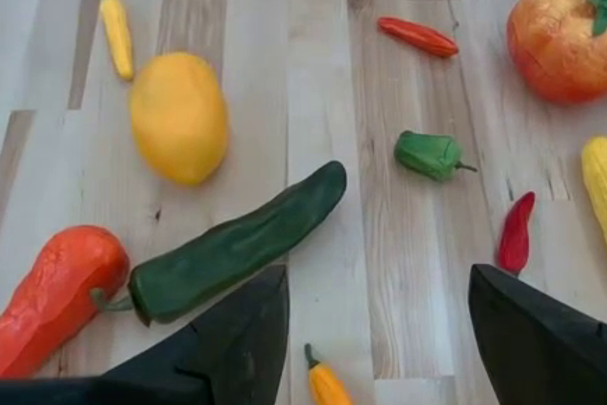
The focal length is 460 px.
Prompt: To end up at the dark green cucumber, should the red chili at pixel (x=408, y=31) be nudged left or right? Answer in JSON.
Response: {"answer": "left"}

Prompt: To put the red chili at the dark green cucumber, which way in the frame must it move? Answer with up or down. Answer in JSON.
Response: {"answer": "down"}

